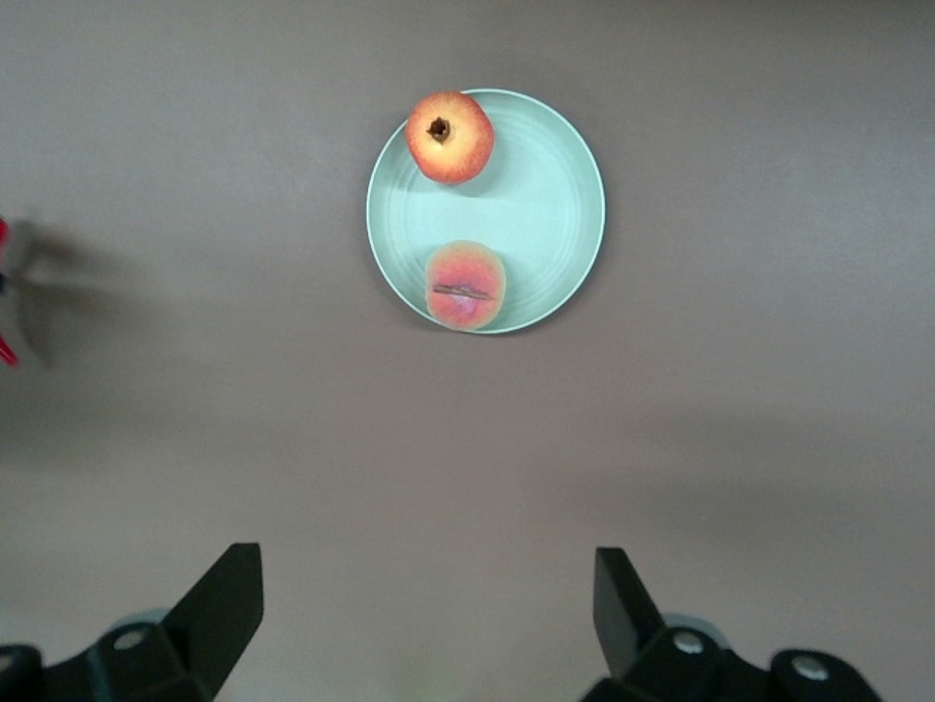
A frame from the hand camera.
To line up on the green plate at pixel (548, 205), the camera view shows the gripper should go up.
Counting only the direction the gripper points, the green plate at pixel (548, 205) is ahead of the jaw tips by 403 millimetres.
With respect to the gripper tips, the lateral displacement of the green plate at pixel (548, 205) is 89 millimetres right.
